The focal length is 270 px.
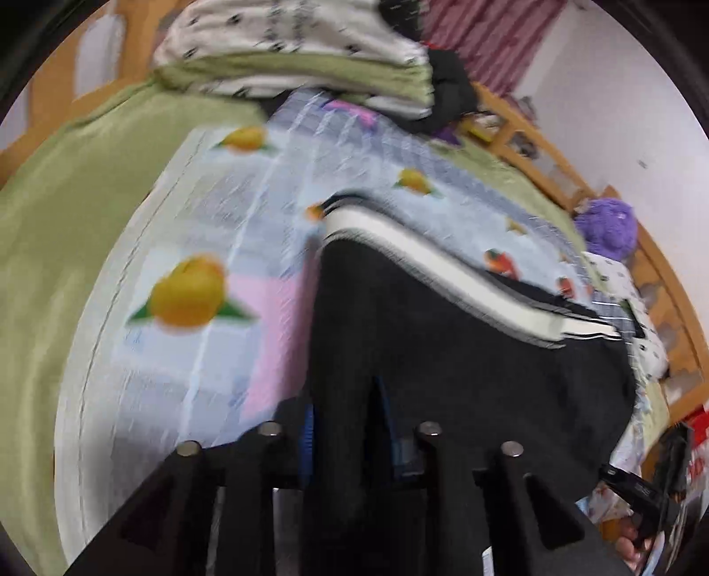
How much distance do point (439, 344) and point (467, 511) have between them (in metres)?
0.149

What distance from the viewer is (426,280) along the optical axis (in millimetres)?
201

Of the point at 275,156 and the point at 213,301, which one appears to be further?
the point at 275,156

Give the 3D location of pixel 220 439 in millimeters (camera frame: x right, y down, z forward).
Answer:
(-66, 68, 117)

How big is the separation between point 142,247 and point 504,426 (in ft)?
1.016

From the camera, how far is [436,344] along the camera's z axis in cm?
18.5

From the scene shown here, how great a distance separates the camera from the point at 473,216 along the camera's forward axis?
398 mm

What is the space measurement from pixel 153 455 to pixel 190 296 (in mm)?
102

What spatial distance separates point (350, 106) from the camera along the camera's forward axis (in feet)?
1.404

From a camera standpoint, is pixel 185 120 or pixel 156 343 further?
pixel 185 120

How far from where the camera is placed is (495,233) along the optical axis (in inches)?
15.81

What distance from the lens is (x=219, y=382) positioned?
13.5 cm

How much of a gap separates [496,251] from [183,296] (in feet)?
1.348

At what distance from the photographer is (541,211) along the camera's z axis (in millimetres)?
815

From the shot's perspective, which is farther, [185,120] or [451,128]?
[451,128]

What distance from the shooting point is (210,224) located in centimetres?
19.7

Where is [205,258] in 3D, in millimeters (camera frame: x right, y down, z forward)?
(-106, -36, 178)

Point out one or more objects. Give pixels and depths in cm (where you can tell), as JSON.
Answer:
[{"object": "purple plush", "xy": [607, 226]}, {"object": "fruit-print bedspread", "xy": [213, 248], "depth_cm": 18.5}, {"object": "wooden bed rail", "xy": [545, 151], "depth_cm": 84.1}]
